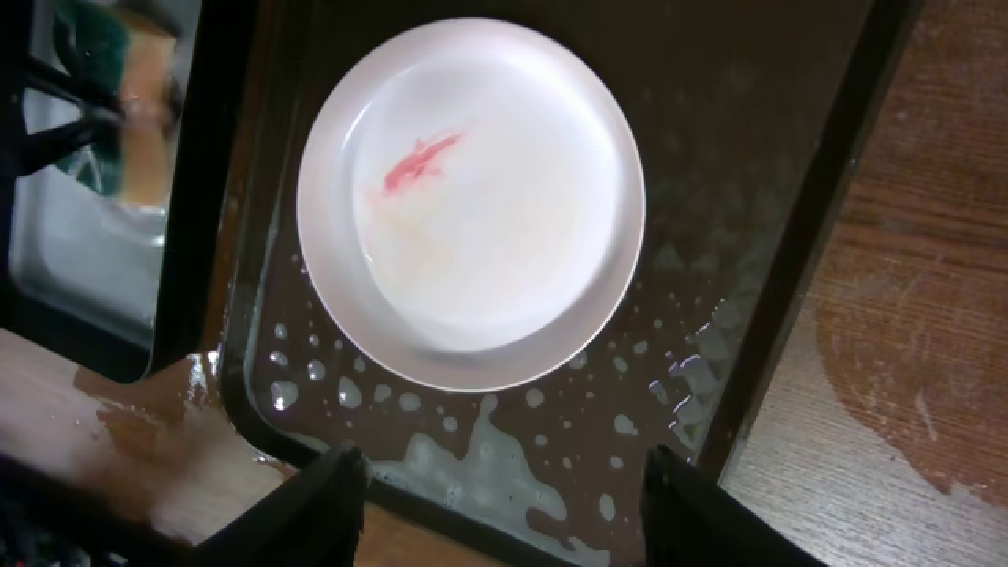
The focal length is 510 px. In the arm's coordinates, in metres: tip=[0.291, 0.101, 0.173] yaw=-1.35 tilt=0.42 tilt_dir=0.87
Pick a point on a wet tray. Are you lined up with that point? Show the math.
Wet tray: at (520, 457)
Going straight down, the gripper lands at: (590, 317)
Offset right in the picture ≈ -0.038 m
Offset up in the picture ≈ -0.083 m
Picture right, in the arm's axes = (cos(yaw), sin(yaw)) = (cos(-1.35), sin(-1.35)) = (0.219, -0.976)
Picture up, in the arm's axes = (-sin(yaw), cos(yaw)) = (0.976, 0.219)
Move = offset right * picture right + offset up * picture up = -0.038 * (0.219, -0.976) + (-0.083) * (0.976, 0.219) = (-0.089, 0.019) m
New position = tip + move = (0.291, 0.101) + (-0.089, 0.019) = (0.202, 0.120) m
Length of the move = sqrt((-0.089)^2 + 0.019^2) = 0.091 m
Lined up (within 0.02 m)? 0.091 >= 0.02, so no
